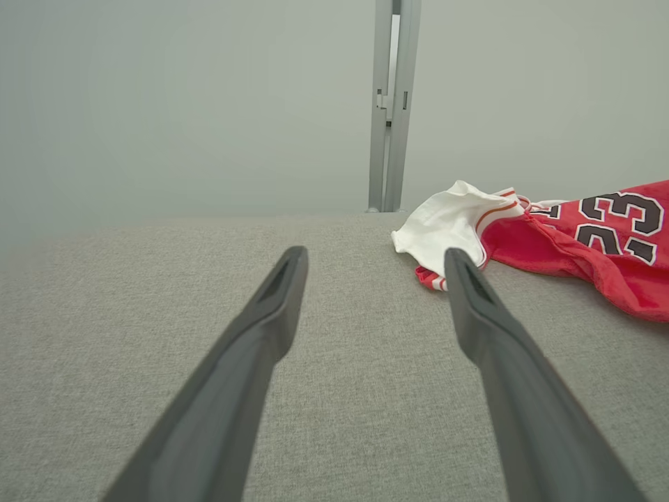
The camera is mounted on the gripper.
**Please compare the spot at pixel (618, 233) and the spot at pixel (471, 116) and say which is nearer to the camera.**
the spot at pixel (618, 233)

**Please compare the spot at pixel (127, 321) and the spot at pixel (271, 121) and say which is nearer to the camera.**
the spot at pixel (127, 321)

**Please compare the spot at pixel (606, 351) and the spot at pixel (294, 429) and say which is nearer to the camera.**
the spot at pixel (294, 429)

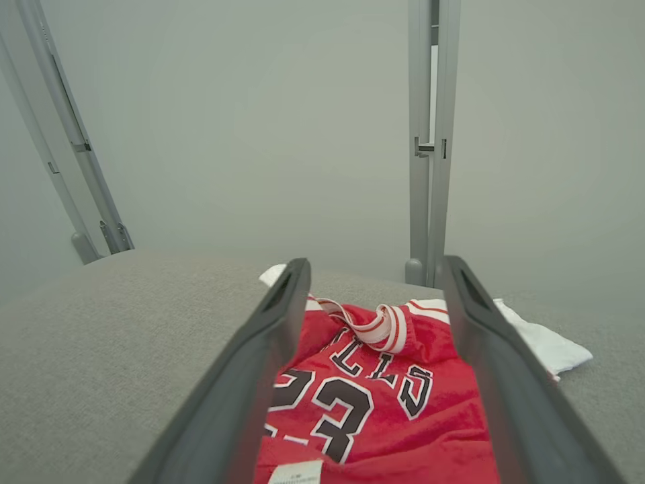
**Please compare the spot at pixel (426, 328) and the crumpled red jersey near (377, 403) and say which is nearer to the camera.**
the crumpled red jersey near (377, 403)

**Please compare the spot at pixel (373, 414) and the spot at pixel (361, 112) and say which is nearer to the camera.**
the spot at pixel (373, 414)

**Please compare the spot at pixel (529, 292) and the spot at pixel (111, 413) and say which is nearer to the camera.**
the spot at pixel (111, 413)

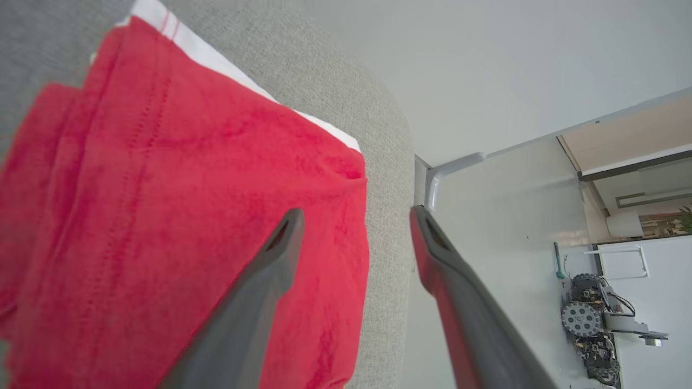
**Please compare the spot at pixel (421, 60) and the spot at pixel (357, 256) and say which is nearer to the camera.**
the spot at pixel (357, 256)

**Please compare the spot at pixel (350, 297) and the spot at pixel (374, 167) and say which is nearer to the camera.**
the spot at pixel (350, 297)

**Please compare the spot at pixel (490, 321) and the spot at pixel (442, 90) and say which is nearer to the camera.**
the spot at pixel (490, 321)

